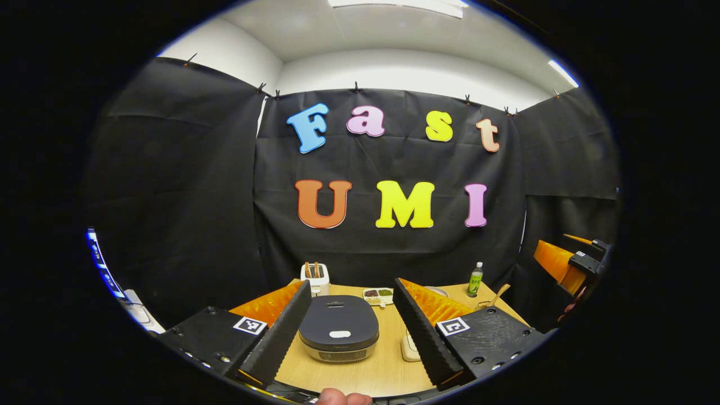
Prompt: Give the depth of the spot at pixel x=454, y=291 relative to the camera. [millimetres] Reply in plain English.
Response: The camera sees the spot at pixel x=454, y=291 at a depth of 713 mm.

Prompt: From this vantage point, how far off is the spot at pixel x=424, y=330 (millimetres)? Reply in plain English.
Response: In camera coordinates, the spot at pixel x=424, y=330 has a depth of 68 mm.

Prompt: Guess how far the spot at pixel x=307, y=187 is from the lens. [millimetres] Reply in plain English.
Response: The range from the camera to the spot at pixel x=307, y=187 is 936 mm.

